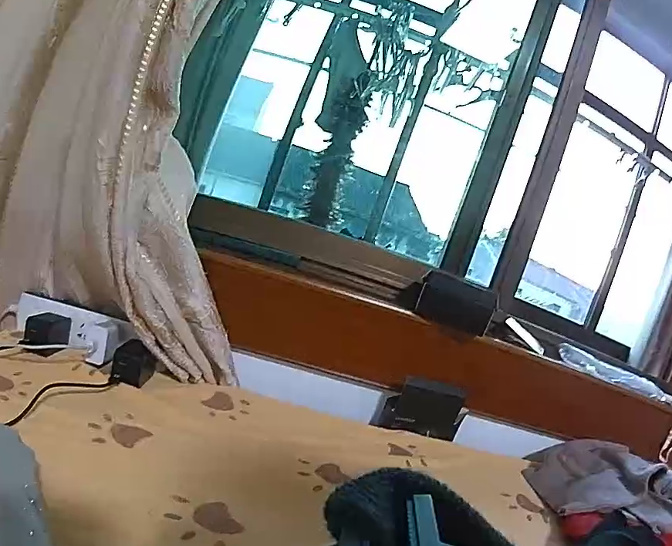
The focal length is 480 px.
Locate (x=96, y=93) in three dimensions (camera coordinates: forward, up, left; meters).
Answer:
(0.448, 0.210, 0.261)

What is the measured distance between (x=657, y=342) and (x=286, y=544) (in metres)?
2.698

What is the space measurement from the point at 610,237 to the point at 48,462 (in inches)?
109.13

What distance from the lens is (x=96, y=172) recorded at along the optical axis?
0.451m

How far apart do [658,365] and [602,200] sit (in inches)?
39.31

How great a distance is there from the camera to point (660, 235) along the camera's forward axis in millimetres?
2398

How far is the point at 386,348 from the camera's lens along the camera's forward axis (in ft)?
2.032

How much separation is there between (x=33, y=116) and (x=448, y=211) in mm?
674

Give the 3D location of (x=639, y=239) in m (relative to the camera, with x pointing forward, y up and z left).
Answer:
(2.398, 0.291, -1.756)

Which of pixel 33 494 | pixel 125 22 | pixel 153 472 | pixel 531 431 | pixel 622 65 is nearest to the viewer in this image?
pixel 33 494

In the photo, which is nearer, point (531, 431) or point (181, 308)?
point (181, 308)

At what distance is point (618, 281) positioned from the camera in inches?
95.50

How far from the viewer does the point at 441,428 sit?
2.047 ft

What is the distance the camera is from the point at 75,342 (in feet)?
1.685

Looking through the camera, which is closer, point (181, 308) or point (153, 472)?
point (153, 472)

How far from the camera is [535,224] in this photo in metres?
0.741

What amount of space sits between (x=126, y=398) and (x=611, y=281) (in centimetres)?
264.9

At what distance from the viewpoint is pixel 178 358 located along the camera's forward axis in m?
0.542

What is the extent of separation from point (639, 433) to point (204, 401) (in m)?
0.715

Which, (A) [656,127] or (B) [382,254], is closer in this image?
(B) [382,254]

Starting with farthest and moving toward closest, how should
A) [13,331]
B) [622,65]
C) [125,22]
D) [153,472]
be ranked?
1. [622,65]
2. [13,331]
3. [125,22]
4. [153,472]

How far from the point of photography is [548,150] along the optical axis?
28.82 inches

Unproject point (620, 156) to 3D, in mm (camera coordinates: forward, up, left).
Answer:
(2237, 729, -1515)
